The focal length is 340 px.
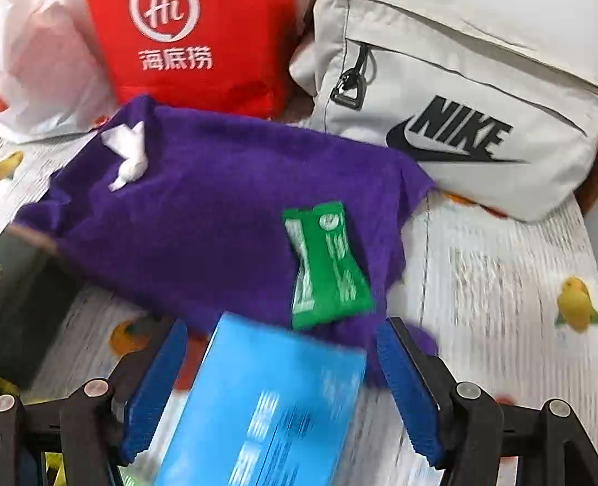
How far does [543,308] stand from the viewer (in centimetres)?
25.5

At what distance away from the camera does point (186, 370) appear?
226 millimetres

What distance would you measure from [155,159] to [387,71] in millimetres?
261

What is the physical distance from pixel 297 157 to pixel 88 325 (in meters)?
0.257

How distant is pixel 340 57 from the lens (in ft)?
0.965

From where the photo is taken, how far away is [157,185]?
0.324 m

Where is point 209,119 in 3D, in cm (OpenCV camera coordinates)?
(-9.8, -13.6, 34.7)

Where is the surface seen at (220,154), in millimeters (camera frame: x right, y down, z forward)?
(-84, -96, 352)

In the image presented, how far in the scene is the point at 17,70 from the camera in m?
0.264

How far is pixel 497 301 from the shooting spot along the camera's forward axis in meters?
0.260

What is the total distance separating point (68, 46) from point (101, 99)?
97 mm

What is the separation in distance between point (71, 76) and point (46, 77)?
0.038 meters

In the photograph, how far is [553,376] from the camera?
21.6 cm

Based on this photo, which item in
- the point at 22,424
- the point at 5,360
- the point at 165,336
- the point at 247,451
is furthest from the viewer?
the point at 5,360

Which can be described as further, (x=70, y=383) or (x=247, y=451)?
(x=70, y=383)

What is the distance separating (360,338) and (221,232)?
0.153 meters

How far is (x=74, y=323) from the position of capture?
0.239 metres

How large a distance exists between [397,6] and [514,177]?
0.195 meters

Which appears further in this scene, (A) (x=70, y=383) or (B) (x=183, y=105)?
(B) (x=183, y=105)

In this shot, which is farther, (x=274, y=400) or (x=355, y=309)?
(x=355, y=309)

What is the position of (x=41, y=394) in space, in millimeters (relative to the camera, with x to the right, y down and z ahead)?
(-208, 127, 198)

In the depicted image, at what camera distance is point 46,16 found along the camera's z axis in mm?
271

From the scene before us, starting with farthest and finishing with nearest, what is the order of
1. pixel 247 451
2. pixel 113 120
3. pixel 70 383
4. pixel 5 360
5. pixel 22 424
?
1. pixel 113 120
2. pixel 70 383
3. pixel 5 360
4. pixel 247 451
5. pixel 22 424
